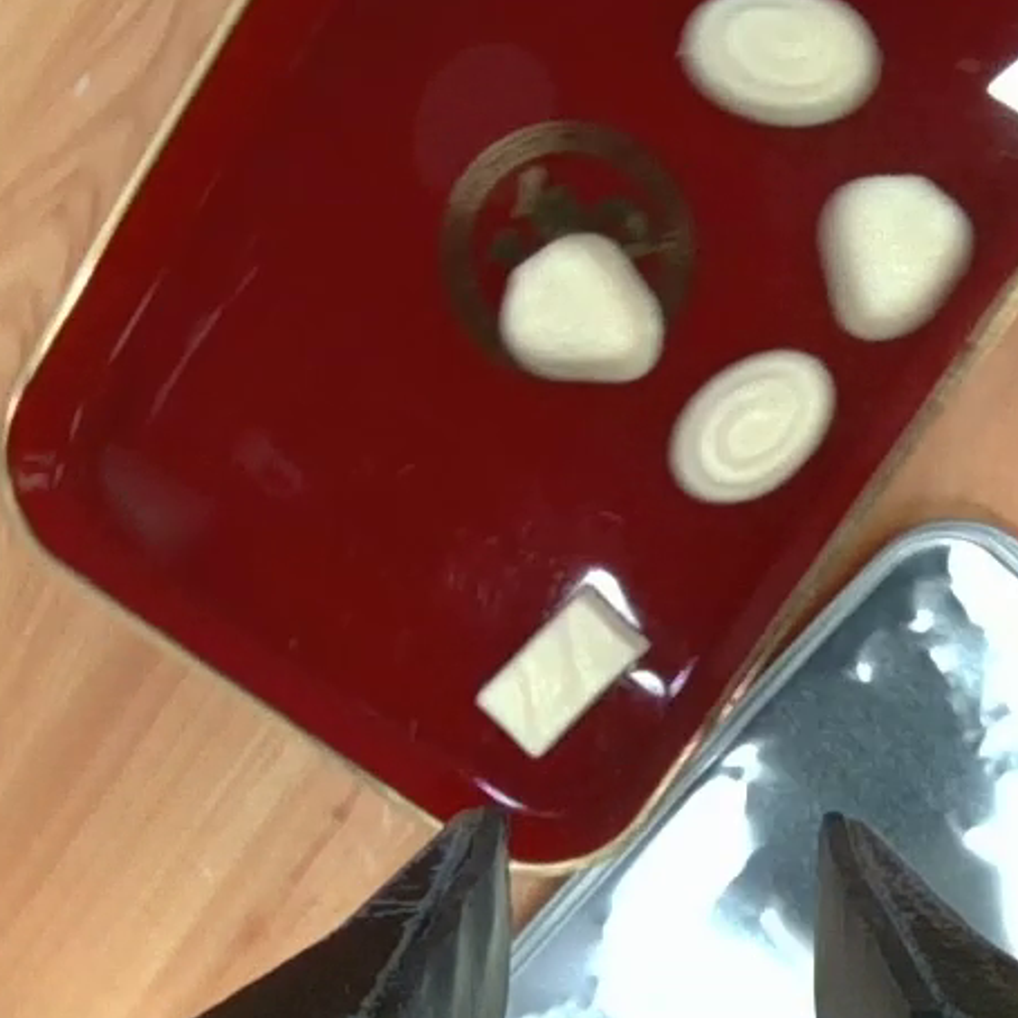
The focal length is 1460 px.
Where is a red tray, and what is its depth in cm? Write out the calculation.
Pixel: (303, 476)
Opposite edges: (252, 0), (897, 443)
Span in pixels = sqrt((897 - 252)^2 + (443 - 0)^2) = 782 px
True span ≈ 16.4 cm
Depth = focal length * true span / span in pixels = 1460 * 16.4 / 782 = 30.6 cm
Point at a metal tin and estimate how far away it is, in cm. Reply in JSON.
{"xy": [972, 716], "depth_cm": 32.9}
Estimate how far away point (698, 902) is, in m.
0.341
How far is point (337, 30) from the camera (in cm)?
31.4
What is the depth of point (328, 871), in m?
0.348
